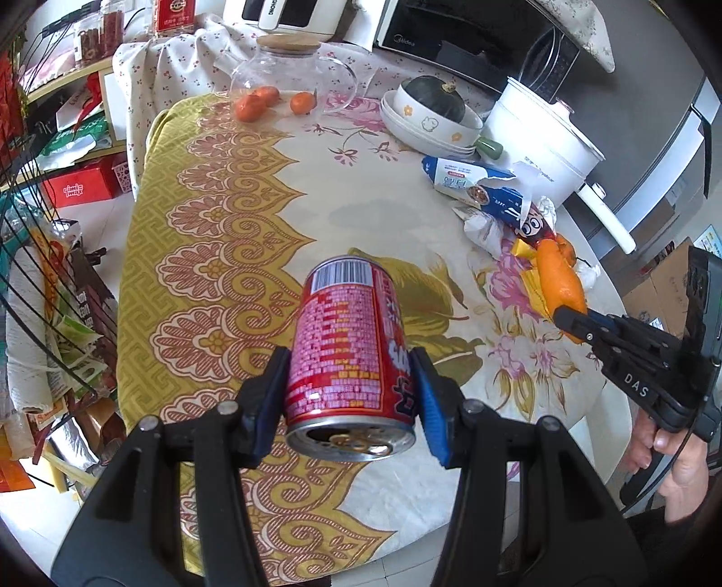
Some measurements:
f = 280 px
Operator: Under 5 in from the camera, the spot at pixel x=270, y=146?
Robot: No.
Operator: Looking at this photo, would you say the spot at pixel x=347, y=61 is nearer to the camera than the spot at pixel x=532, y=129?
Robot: No.
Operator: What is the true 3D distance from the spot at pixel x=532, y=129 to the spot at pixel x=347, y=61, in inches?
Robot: 13.2 in.
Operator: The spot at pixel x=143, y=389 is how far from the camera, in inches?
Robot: 5.4 in.
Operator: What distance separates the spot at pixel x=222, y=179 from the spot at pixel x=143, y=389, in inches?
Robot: 8.3 in.
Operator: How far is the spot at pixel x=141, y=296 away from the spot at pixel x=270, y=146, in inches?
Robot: 8.9 in.
